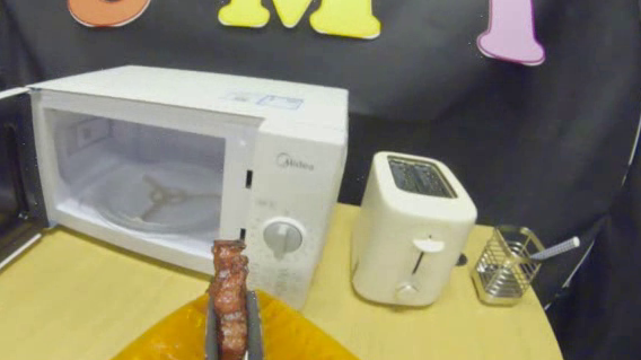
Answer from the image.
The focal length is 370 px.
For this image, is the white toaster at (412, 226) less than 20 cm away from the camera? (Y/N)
N

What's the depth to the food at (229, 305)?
11.9 cm

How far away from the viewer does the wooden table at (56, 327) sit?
28.5 cm

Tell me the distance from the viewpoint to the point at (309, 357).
9.5 cm

